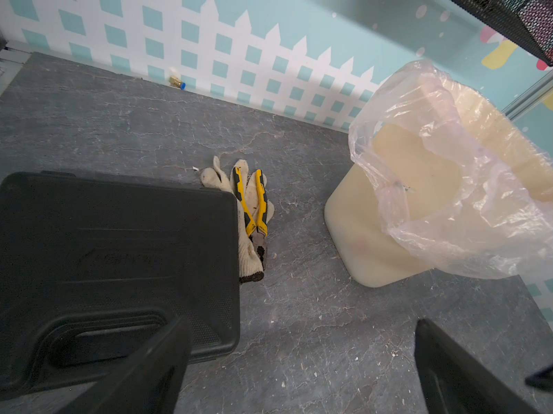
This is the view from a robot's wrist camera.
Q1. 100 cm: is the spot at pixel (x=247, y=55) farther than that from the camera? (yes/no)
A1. no

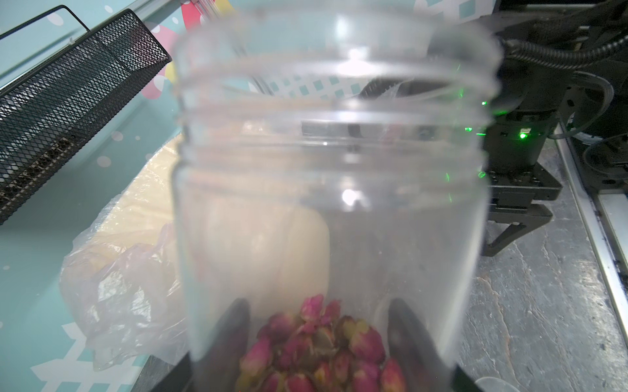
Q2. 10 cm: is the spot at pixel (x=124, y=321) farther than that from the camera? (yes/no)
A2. yes

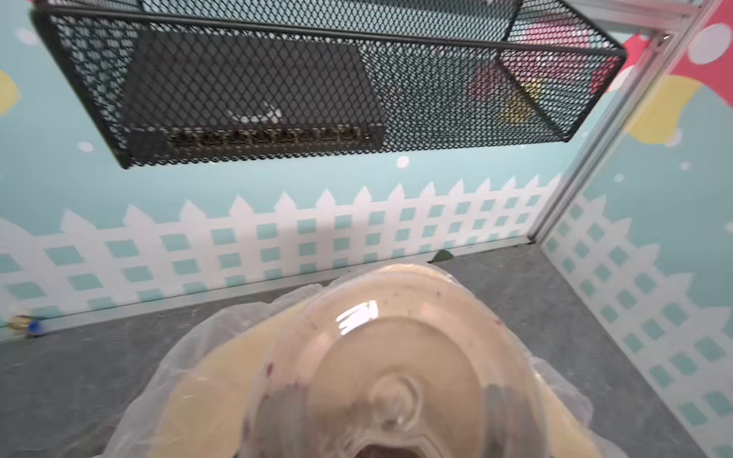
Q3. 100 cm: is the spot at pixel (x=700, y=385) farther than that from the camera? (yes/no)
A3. no

